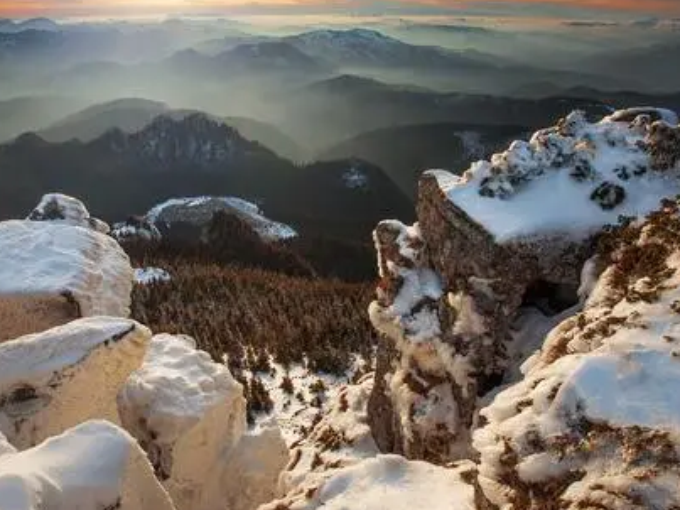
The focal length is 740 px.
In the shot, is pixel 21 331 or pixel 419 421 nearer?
pixel 419 421

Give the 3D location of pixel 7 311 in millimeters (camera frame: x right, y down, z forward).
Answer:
(-7456, 1275, 16179)

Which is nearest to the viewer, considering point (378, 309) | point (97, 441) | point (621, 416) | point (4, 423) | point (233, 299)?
point (621, 416)

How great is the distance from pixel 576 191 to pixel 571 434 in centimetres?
579

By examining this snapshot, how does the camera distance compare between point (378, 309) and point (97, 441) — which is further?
point (378, 309)

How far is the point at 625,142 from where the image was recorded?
41.8 ft

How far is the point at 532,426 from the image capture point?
722cm

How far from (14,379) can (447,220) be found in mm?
7614

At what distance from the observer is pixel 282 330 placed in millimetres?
25607

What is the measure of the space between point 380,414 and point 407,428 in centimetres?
185

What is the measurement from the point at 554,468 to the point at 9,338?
44.6ft

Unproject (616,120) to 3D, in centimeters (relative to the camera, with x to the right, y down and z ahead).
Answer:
(506, -247, 1380)

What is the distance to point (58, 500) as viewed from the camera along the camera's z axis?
7.74 m

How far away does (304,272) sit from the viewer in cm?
5368

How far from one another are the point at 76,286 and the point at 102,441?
332 inches

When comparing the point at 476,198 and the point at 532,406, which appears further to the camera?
the point at 476,198

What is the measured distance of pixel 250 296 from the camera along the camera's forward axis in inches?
1303

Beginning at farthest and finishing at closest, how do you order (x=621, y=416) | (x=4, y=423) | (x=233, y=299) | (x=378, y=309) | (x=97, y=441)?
(x=233, y=299) > (x=378, y=309) > (x=4, y=423) > (x=97, y=441) > (x=621, y=416)

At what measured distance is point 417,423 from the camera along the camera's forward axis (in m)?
12.2

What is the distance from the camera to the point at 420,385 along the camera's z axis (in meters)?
12.5

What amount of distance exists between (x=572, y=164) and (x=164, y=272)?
3206 centimetres

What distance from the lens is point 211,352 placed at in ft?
78.3

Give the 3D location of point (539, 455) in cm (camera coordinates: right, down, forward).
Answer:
(179, 180, 692)
